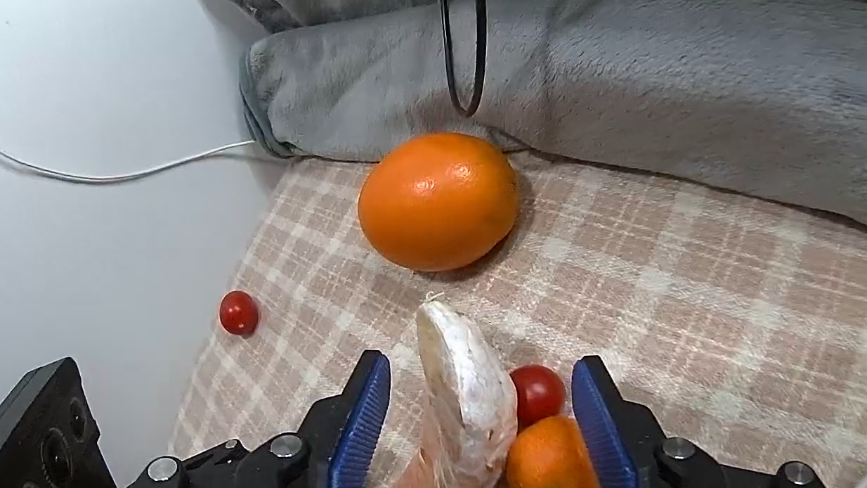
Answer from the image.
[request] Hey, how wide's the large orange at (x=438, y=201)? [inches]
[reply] Roughly 2.9 inches
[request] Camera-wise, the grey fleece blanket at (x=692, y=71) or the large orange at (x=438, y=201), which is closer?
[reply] The grey fleece blanket
